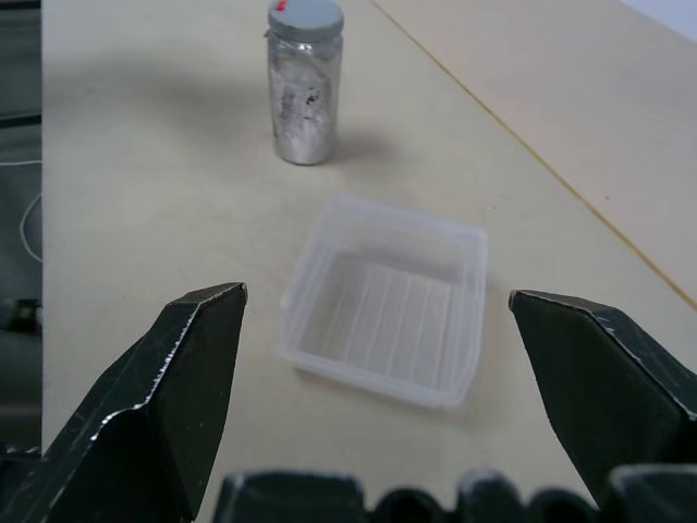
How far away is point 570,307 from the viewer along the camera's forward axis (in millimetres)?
80

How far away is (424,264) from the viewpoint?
0.305 metres

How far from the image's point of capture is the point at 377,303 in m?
0.284

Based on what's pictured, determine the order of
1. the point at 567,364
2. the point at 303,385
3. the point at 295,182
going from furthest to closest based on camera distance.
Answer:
the point at 295,182 > the point at 303,385 > the point at 567,364

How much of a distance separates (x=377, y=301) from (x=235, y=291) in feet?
0.637

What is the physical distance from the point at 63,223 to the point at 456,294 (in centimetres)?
28.2

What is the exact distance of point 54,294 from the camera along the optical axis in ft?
0.882

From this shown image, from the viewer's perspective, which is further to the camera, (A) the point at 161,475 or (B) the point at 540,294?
(B) the point at 540,294

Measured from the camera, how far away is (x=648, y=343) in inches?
2.66

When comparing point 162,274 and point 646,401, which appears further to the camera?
point 162,274

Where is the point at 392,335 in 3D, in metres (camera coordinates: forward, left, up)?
(0.268, -0.031, -0.046)

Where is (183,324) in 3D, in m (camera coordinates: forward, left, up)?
(0.071, 0.026, -0.010)

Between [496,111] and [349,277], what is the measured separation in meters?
0.271

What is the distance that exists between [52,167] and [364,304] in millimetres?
273

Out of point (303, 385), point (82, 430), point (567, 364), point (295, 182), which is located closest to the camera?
point (82, 430)

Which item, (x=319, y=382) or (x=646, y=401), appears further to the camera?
(x=319, y=382)

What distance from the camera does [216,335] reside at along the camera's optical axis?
81mm

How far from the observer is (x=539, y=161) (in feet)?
1.299

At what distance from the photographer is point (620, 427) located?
6.7 cm

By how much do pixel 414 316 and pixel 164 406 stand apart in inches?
9.02

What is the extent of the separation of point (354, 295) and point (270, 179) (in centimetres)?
13.0

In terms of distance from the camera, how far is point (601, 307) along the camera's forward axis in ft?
0.252

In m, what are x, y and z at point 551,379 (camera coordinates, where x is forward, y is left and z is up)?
(0.086, -0.042, -0.024)
